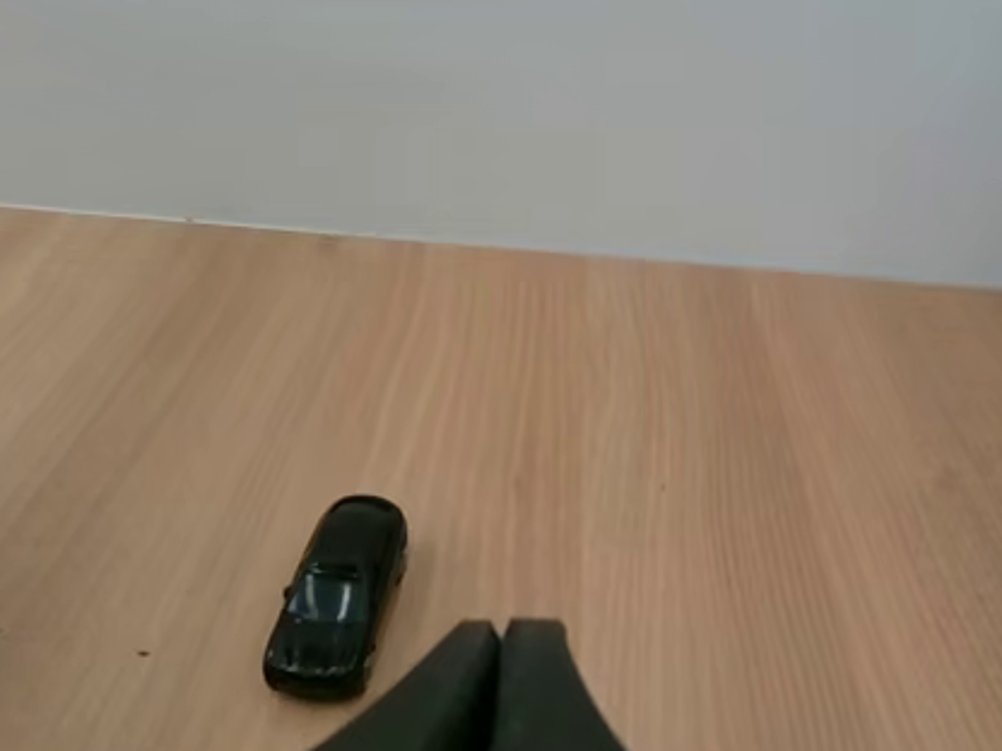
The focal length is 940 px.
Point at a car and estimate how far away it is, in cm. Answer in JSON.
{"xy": [336, 590], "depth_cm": 26.0}
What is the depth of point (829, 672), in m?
0.279
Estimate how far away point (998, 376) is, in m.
0.428
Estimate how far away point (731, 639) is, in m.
0.286
